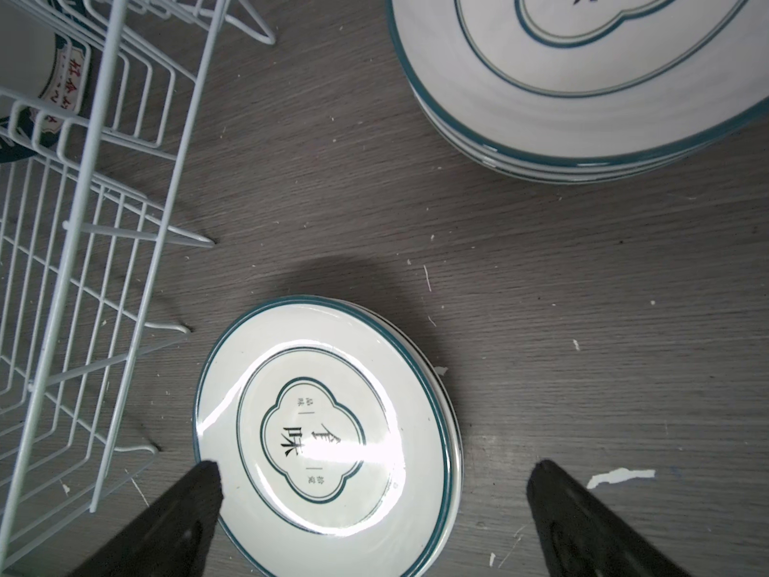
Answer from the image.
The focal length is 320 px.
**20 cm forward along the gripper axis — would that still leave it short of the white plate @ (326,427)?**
no

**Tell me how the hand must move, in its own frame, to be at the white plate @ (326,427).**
3.5 cm to the left / 7.1 cm down / 8.1 cm forward

